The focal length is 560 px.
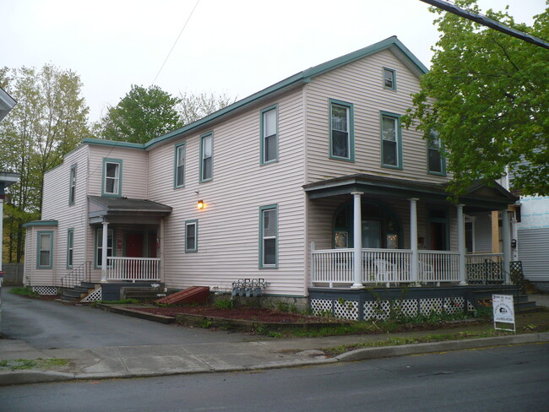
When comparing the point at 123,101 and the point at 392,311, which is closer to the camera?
the point at 392,311

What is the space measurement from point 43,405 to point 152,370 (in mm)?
2450

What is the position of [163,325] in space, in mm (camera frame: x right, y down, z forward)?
(-3065, 3298, 15461)

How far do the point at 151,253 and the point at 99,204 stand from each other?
3.40 meters

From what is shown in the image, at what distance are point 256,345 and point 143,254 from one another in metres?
14.5

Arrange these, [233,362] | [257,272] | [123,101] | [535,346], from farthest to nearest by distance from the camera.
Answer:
[123,101], [257,272], [535,346], [233,362]

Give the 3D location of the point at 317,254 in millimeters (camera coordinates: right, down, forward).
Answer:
(1228, 1398, 16125)

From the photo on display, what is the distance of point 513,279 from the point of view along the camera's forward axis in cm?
2034

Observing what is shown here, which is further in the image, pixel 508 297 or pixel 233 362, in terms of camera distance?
pixel 508 297

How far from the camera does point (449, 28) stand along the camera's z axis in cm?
1614

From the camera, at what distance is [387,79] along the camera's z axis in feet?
63.2

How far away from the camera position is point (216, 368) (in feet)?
31.1

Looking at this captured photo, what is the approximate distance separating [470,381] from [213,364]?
425 cm

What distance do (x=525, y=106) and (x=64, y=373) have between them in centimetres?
1254

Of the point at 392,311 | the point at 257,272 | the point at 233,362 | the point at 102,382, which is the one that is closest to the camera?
the point at 102,382

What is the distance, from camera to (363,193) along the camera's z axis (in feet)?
50.4

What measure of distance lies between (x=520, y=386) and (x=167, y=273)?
17291mm

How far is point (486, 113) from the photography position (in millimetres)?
14406

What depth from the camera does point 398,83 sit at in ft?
63.8

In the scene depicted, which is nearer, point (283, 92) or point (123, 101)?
point (283, 92)

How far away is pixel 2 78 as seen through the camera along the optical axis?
128 ft

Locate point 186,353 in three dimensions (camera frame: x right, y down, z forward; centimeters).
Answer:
(-168, 280, 1064)

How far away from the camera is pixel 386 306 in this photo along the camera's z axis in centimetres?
1523
